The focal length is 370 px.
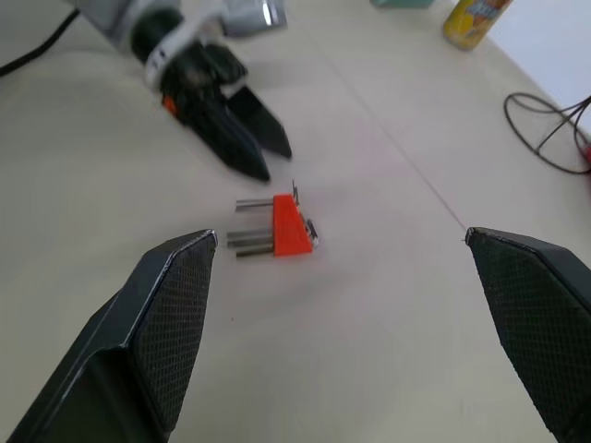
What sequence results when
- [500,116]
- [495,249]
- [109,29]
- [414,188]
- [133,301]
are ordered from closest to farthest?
[133,301]
[495,249]
[109,29]
[414,188]
[500,116]

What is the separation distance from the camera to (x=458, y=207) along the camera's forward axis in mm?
393

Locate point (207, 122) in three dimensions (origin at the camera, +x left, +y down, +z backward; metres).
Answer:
(0.059, -0.070, -0.257)

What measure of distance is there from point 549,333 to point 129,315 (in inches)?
3.05

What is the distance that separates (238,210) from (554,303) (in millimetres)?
252

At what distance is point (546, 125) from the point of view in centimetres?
57.3

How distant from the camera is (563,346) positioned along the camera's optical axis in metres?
0.07

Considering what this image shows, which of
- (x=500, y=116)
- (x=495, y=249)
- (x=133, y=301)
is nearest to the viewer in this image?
(x=133, y=301)

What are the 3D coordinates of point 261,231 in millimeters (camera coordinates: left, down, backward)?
(23, 7, -284)

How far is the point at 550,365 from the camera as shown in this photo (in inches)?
2.73

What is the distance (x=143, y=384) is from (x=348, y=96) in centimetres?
42.4

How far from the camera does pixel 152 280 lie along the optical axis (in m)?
0.07

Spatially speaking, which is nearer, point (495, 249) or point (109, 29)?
point (495, 249)

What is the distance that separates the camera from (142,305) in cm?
6.3

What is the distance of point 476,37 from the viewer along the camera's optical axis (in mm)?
593

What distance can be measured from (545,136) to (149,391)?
65.8cm

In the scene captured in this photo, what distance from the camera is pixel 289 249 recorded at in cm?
27.3

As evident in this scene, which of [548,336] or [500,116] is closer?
[548,336]

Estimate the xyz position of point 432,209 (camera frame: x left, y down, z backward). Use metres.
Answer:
(-0.147, -0.012, -0.379)

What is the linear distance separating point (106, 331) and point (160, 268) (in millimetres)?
16

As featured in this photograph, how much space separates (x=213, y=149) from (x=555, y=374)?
24.1 centimetres

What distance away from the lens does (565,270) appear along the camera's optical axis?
0.221 feet

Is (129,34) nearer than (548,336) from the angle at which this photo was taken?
No
